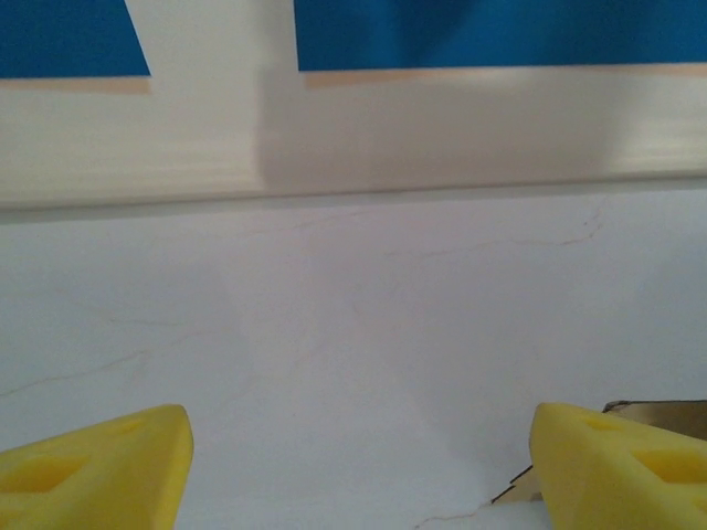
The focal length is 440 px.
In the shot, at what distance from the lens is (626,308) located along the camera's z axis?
15.08 inches

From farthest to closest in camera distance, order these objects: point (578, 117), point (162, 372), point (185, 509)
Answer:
1. point (578, 117)
2. point (162, 372)
3. point (185, 509)

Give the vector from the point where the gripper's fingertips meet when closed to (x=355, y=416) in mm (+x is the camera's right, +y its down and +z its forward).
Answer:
(-1, 77, 224)

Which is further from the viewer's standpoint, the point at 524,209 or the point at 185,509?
the point at 524,209

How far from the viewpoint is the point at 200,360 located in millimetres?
342

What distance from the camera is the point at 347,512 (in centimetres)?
27.9

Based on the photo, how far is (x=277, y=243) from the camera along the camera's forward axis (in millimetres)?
419

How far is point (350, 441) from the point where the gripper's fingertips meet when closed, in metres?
0.232

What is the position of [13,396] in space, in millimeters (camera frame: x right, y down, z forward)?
(-254, 99, 320)

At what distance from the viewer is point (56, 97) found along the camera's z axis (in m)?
0.366

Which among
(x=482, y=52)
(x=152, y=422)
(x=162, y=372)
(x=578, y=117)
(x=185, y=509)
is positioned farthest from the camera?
(x=578, y=117)

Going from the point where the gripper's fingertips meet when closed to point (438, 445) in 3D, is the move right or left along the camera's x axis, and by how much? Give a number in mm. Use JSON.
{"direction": "right", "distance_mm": 58}

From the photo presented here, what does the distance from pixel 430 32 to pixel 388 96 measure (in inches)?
2.53

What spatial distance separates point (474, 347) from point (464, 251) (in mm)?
103

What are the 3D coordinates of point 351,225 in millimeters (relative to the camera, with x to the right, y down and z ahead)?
(-2, -39, 436)

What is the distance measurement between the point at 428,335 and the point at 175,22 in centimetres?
31.7

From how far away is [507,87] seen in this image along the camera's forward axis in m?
0.403

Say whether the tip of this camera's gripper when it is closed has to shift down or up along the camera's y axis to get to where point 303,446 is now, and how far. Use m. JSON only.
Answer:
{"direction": "down", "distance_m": 0.093}

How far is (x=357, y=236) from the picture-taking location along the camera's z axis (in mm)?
427

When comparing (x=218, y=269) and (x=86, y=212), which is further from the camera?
(x=86, y=212)

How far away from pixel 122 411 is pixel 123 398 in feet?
0.034

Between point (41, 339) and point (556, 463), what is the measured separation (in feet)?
1.302

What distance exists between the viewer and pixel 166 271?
1.297 ft

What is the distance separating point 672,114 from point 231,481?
535 mm

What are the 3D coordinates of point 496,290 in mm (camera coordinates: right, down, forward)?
(128, 24, 391)

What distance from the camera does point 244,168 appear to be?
17.48 inches

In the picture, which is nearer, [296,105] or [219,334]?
[219,334]
